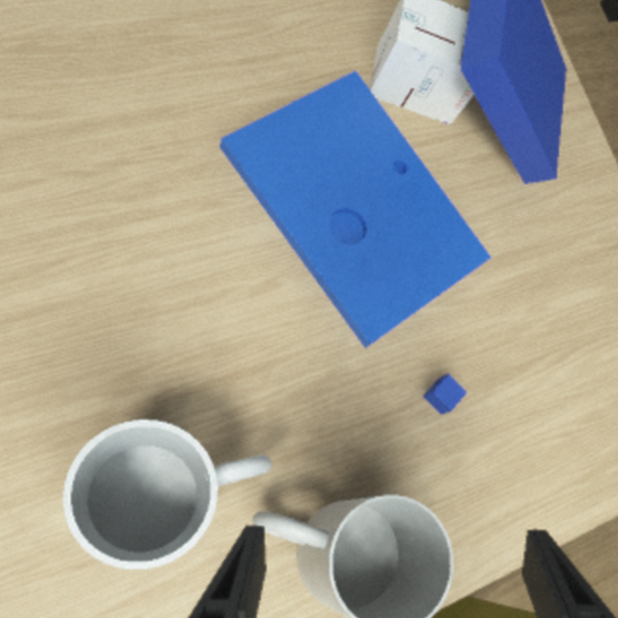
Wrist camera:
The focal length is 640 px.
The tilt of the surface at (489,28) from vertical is 41°.
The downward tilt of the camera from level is 68°.
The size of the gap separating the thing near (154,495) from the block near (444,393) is 5.3 in.
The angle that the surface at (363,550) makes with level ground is 0°.
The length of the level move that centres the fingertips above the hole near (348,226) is 8.8 in.
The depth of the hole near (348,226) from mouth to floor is 0.3 in.
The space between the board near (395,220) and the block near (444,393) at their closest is 1.9 in.
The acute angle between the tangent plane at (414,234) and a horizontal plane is 0°.
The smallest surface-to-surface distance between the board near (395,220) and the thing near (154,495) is 4.7 in.
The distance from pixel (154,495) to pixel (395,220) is 10.1 in.
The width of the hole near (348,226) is 1.1 in.
